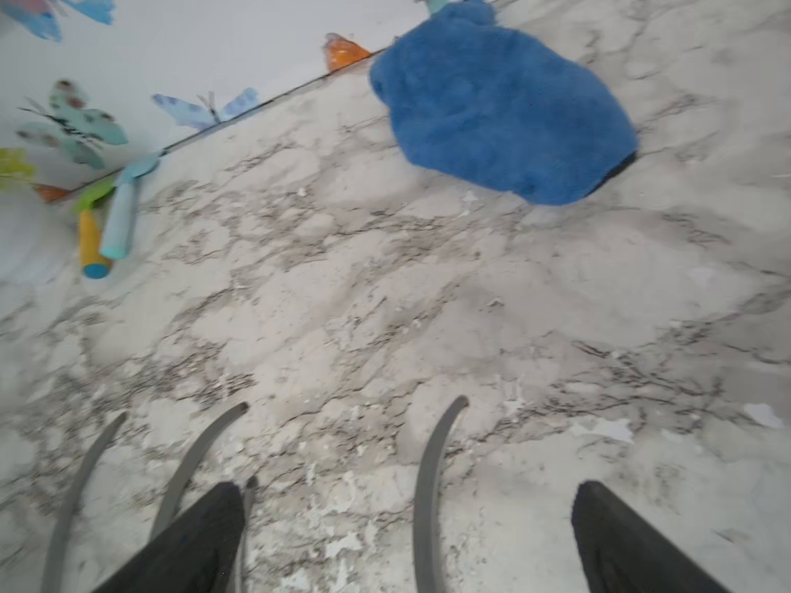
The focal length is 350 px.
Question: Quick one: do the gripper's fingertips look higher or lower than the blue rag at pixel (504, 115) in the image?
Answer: lower

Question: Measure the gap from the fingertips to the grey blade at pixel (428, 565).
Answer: approximately 15.6 centimeters

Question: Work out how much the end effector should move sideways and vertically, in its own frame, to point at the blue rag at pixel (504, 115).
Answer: 8.1 centimeters to the right / 9.0 centimeters up

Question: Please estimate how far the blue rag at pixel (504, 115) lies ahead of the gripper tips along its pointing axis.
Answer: approximately 24.5 centimeters

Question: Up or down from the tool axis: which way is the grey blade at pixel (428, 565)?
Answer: down

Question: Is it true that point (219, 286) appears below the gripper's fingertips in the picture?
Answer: no

